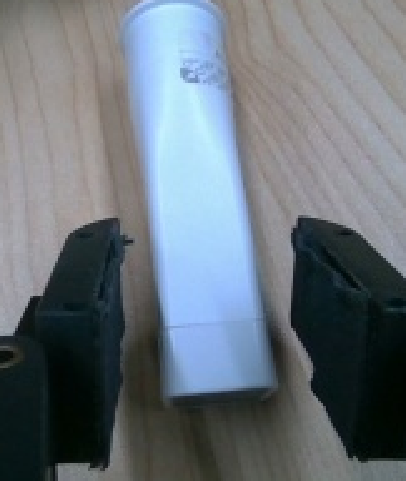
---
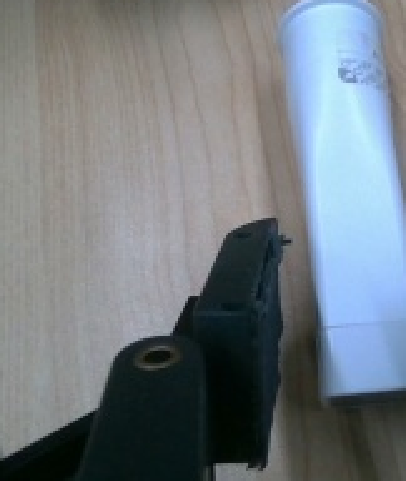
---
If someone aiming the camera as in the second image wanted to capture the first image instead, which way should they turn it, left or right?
right
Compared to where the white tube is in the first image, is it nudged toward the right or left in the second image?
right
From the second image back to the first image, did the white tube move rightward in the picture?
no
